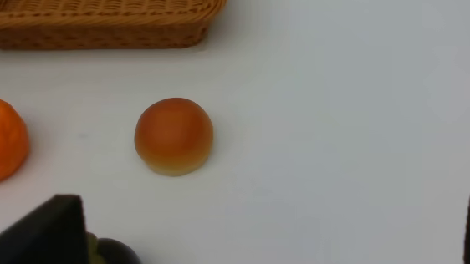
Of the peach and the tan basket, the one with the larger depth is the tan basket.
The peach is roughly six centimetres across.
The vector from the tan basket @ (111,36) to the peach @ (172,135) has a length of seventeen centimetres.
